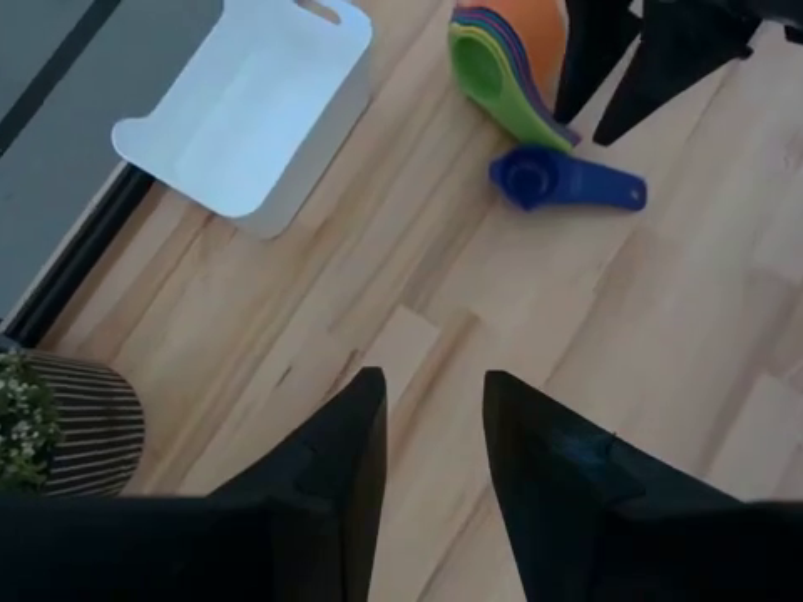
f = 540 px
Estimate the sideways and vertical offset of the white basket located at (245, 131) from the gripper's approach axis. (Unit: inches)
Move the gripper 5.8 in left and 1.5 in up.

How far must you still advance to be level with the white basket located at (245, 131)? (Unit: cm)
42.0 cm more.

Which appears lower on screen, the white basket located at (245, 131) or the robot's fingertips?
In the picture, the robot's fingertips appear lower than the white basket located at (245, 131).

